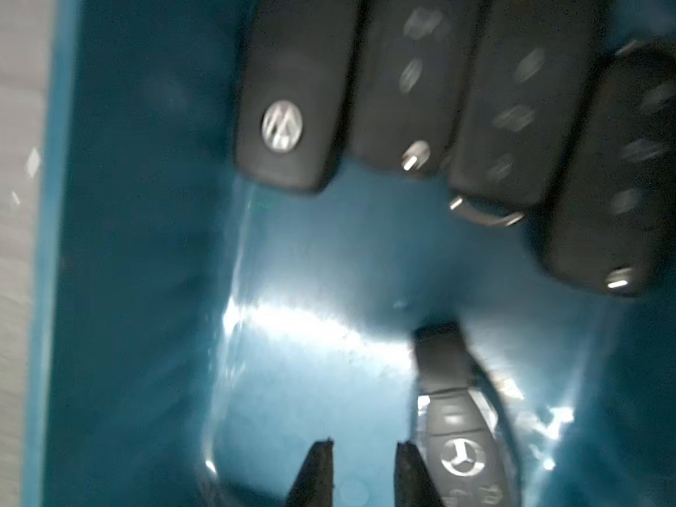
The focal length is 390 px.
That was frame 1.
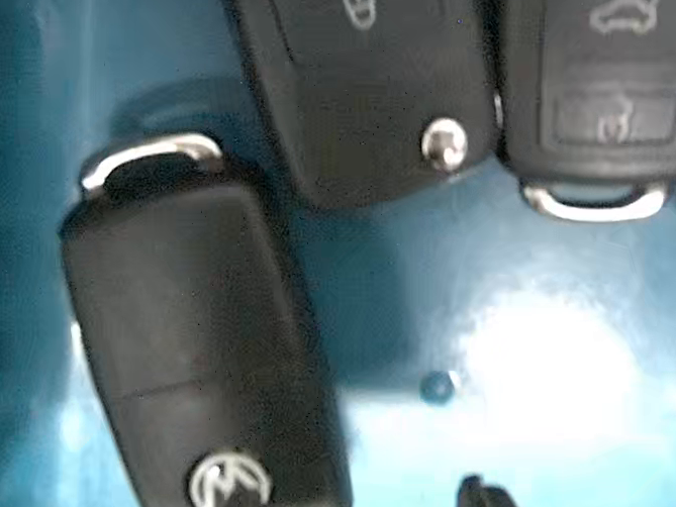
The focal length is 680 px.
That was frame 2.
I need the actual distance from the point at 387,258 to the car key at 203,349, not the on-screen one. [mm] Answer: About 33 mm apart.
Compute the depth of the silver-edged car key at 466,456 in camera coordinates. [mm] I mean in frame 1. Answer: The silver-edged car key at 466,456 sits about 122 mm away.
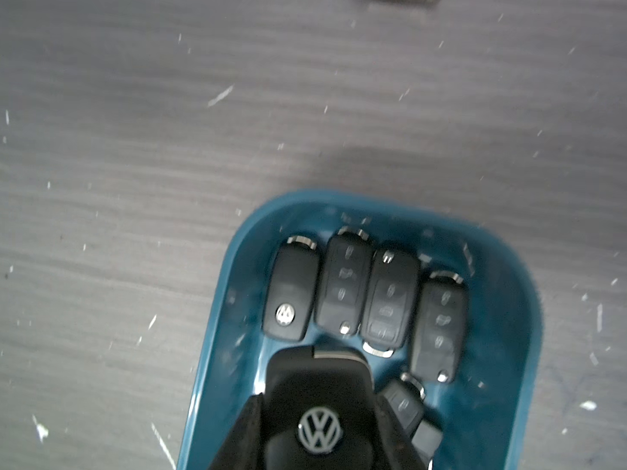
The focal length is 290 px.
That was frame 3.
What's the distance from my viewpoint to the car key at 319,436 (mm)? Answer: Looks like 75 mm.
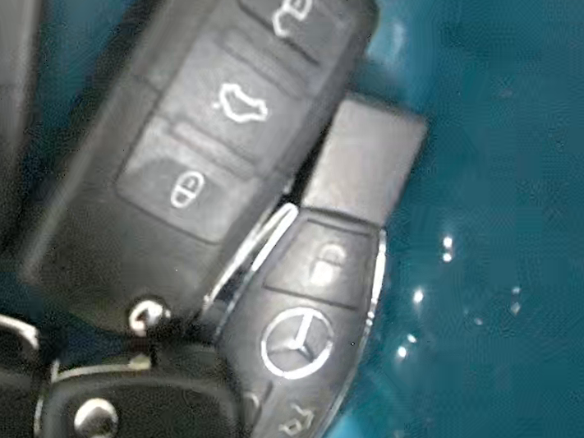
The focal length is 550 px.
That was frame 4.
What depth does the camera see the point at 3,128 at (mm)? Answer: About 67 mm.
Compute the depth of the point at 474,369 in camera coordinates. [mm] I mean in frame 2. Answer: Roughly 122 mm from the viewpoint.
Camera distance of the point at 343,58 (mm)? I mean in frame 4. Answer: Around 86 mm.
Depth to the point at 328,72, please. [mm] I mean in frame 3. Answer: Maybe 218 mm.
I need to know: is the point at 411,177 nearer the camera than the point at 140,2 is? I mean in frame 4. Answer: No.
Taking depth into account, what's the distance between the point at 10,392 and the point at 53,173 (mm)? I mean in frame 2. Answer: Somewhere around 33 mm.
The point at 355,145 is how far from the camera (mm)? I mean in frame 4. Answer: Roughly 96 mm.
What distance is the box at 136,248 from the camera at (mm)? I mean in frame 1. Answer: It's 106 mm away.
